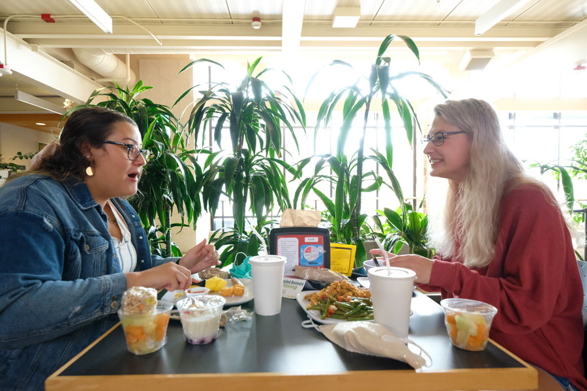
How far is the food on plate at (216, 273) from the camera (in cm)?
152.7
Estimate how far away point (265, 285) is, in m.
1.136
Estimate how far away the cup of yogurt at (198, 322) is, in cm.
92.7
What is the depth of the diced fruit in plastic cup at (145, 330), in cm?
88.4
